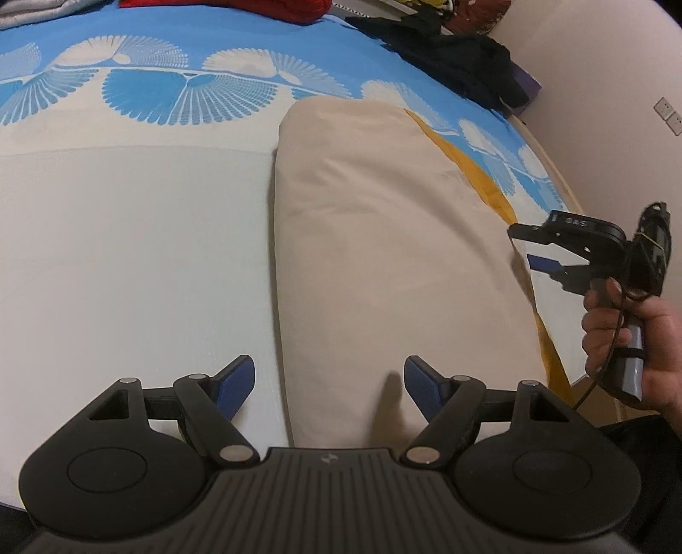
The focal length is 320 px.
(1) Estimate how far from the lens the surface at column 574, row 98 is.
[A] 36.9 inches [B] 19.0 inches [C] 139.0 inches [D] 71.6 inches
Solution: A
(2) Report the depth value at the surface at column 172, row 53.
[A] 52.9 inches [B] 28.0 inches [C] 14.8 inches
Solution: C
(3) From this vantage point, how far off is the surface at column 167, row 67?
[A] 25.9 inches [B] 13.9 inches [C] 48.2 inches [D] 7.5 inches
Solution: B
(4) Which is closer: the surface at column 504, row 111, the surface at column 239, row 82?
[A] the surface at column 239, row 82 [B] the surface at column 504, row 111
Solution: A
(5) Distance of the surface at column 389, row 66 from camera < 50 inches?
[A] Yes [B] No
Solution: A
